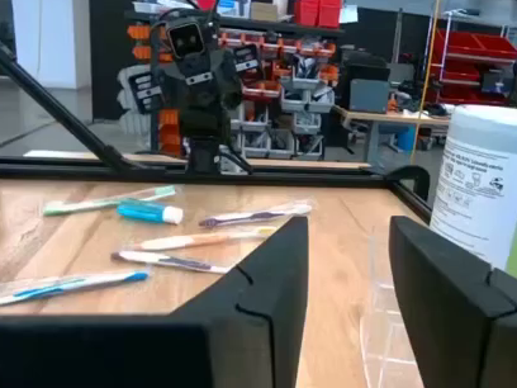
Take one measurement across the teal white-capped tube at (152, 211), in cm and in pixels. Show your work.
True size ≈ 9.1 cm
Opposite edges: (118, 207), (181, 215)
Size in pixels = √((181 - 118)² + (215 - 207)²) = 64 px
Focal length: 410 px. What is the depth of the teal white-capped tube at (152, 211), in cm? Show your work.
Depth = focal length × true size / size in pixels = 410 × 9.1 / 64 = 58.3 cm
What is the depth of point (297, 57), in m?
2.35
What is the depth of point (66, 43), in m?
4.30
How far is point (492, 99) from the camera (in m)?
4.03
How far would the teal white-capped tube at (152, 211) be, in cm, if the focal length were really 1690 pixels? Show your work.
Depth = focal length × true size / size in pixels = 1690 × 9.1 / 64 = 240.3 cm
